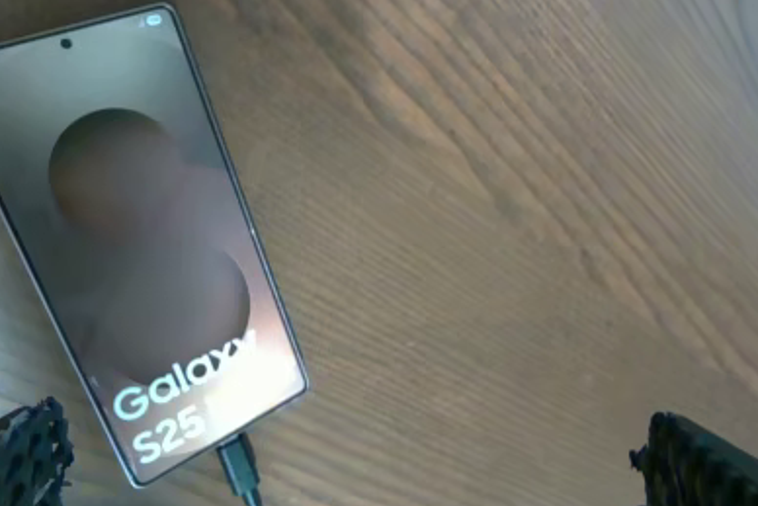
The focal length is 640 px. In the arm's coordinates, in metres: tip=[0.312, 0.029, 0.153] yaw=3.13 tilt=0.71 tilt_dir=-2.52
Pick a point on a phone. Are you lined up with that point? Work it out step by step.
Phone: at (79, 98)
Going straight down, the gripper lands at: (113, 296)
Offset right in the picture ≈ -0.011 m
Offset up in the picture ≈ 0.068 m
Picture right, in the arm's axes = (cos(yaw), sin(yaw)) = (cos(3.13), sin(3.13)) = (-1.000, 0.012)
Picture up, in the arm's axes = (-sin(yaw), cos(yaw)) = (-0.012, -1.000)
Move = offset right × picture right + offset up × picture up = -0.011 × (-1.000, 0.012) + 0.068 × (-0.012, -1.000) = (0.010, -0.068) m
Goal = tip + move = (0.312, 0.029) + (0.010, -0.068) = (0.322, -0.039) m
Distance to move = √(0.010² + (-0.068)²) = 0.069 m
Lined up (within 0.02 m)? 0.069 ≥ 0.02, so no
